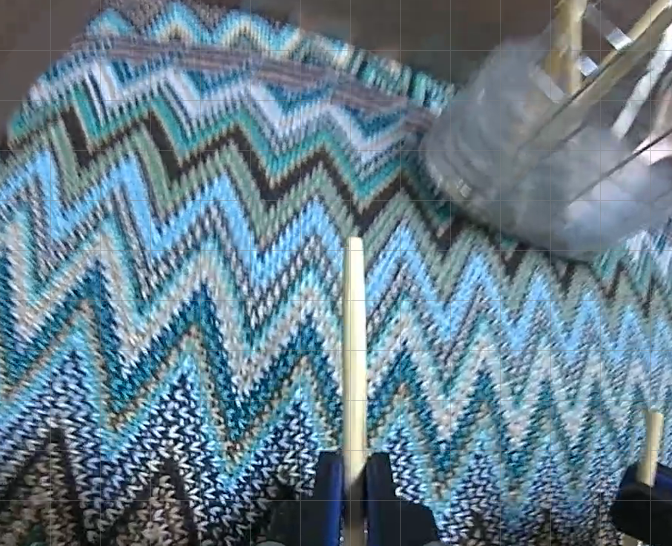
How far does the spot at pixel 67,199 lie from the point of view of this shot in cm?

17 cm

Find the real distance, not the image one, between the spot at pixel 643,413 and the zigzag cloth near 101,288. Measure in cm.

30 cm

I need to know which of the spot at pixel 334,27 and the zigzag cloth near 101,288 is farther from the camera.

the spot at pixel 334,27

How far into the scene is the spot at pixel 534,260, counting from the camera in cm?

25 cm

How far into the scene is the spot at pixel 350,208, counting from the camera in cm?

22 cm

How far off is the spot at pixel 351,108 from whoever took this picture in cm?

26 cm

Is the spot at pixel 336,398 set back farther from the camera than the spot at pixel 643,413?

nope

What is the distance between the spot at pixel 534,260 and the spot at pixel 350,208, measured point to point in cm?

11 cm

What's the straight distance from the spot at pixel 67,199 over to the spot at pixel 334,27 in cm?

22 cm

